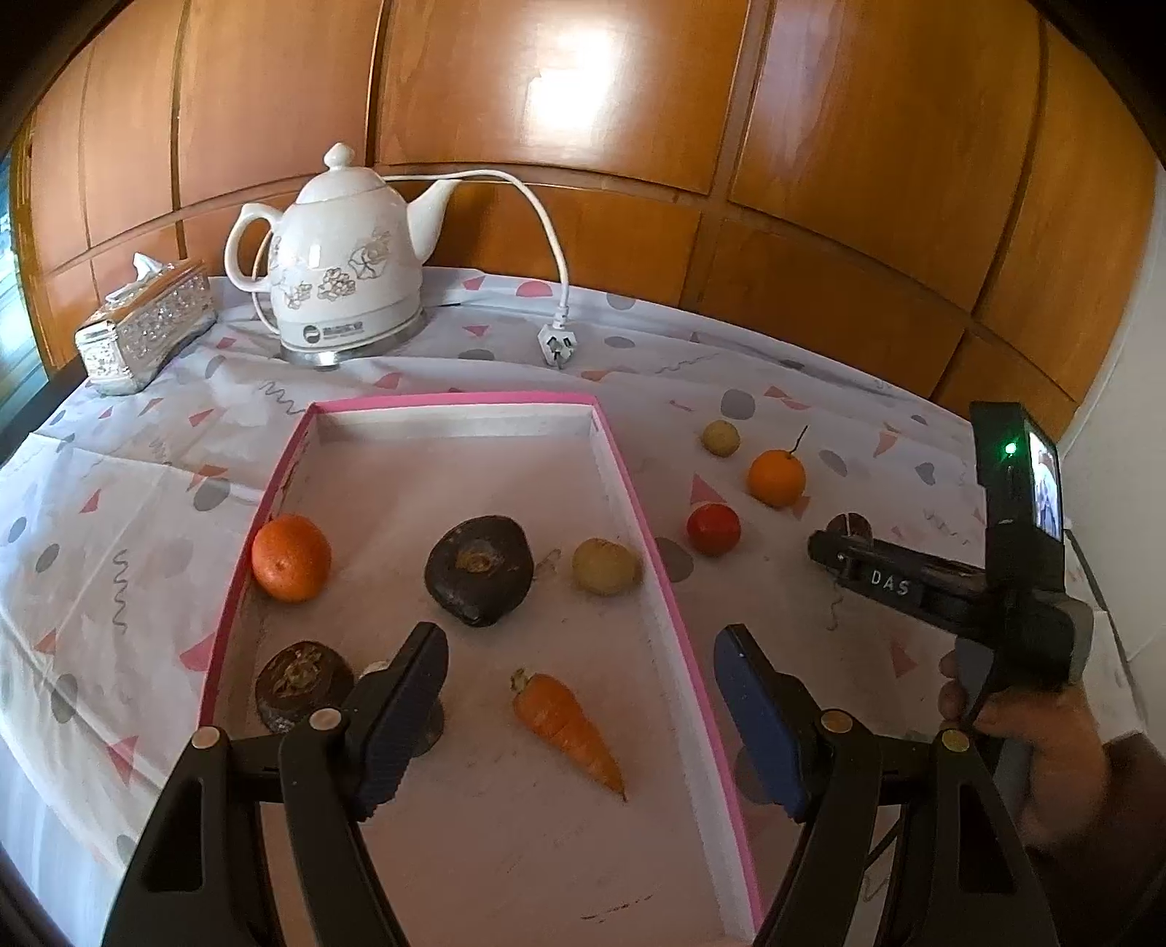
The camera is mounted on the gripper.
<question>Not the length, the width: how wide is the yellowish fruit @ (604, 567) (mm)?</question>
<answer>I'd put it at 32 millimetres.</answer>
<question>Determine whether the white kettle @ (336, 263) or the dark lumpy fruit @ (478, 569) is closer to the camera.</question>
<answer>The dark lumpy fruit sits closer.</answer>
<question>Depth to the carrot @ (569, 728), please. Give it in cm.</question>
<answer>I'd estimate 14.7 centimetres.</answer>
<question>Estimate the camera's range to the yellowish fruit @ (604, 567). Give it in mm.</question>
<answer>195 millimetres.</answer>
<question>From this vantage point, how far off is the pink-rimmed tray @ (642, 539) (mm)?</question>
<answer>Close to 203 millimetres.</answer>
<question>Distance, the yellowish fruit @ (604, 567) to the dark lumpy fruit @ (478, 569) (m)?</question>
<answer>About 0.055 metres, straight-line.</answer>
